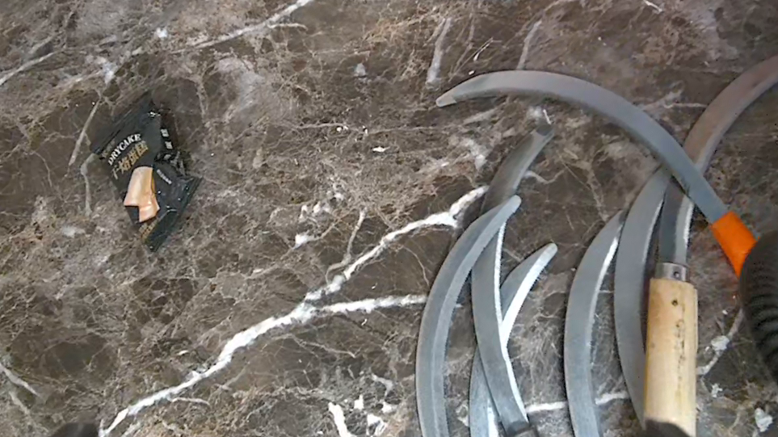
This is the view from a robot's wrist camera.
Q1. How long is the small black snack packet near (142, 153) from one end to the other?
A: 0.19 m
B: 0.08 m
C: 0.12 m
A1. B

